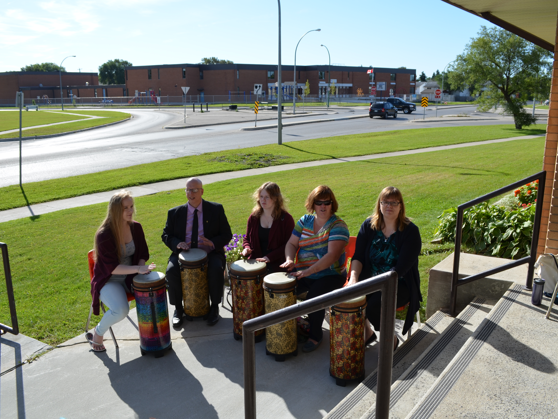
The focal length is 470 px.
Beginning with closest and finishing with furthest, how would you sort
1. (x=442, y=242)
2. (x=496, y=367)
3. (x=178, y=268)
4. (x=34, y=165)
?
(x=496, y=367) → (x=178, y=268) → (x=442, y=242) → (x=34, y=165)

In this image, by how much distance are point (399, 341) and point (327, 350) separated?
0.70m

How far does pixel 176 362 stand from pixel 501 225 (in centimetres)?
470

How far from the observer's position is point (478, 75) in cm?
3361

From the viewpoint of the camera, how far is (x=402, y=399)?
317 cm

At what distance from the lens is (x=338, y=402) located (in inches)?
147

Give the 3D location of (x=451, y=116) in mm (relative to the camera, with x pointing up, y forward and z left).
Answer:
(8942, 45754, -16626)

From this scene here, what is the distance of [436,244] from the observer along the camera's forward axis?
295 inches

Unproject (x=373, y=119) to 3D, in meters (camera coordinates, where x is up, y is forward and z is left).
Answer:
(8.20, 43.03, -8.55)

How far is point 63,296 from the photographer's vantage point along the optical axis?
20.9ft

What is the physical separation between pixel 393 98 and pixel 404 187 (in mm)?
44092

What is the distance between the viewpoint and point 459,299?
5.16 metres

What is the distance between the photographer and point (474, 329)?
4263 mm

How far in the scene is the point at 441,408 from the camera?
2.80 meters

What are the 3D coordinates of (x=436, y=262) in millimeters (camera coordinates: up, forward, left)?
(-739, 6633, -2211)

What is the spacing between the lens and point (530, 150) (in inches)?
739

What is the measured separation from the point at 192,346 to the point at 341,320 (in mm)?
1732

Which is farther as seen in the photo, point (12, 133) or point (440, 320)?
point (12, 133)

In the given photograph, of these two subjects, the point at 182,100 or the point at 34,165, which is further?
the point at 182,100

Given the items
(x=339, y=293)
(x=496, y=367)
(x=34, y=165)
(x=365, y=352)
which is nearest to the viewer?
(x=339, y=293)

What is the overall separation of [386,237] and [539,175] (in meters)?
1.71

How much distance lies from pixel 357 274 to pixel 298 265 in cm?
77

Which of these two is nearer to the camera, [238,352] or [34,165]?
[238,352]
